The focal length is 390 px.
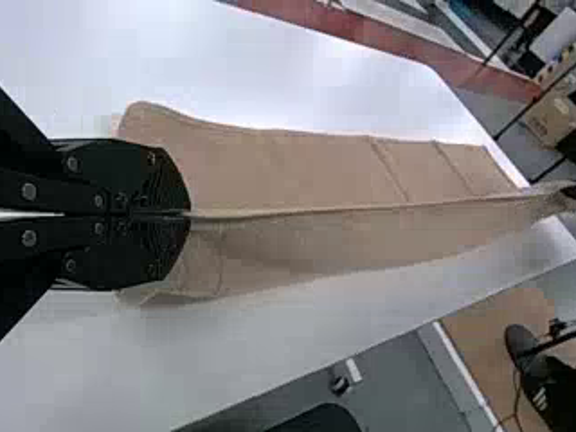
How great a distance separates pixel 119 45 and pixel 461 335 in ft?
5.036

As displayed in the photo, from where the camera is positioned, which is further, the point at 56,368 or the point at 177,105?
the point at 177,105

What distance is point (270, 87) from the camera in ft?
1.923

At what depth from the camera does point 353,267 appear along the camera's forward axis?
41.9 cm

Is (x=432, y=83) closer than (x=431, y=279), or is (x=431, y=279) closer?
(x=431, y=279)

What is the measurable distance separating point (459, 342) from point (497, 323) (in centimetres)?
29.1

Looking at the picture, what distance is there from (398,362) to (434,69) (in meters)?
3.431

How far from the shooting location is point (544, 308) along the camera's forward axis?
1.856 m

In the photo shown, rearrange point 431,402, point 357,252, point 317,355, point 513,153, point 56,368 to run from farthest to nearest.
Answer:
point 513,153, point 431,402, point 357,252, point 317,355, point 56,368

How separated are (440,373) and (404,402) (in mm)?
234

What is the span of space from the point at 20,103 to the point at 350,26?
3600 millimetres

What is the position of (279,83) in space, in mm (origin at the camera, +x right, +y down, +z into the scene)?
(-11, -205, 606)

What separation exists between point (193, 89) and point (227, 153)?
4.61 inches

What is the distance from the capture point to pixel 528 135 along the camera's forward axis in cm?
396.3

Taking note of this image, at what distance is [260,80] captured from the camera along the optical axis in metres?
0.586

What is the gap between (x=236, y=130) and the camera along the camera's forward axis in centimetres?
47.7

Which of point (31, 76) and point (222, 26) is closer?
point (31, 76)

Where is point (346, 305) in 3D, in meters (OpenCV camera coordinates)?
(0.060, 0.091, 0.395)

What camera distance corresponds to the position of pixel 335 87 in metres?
0.684

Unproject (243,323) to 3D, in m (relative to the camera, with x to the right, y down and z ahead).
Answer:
(-0.037, 0.091, 0.336)

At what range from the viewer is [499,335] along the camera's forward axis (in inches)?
63.11

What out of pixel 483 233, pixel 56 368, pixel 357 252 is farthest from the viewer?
pixel 483 233

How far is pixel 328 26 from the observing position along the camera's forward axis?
10.561ft
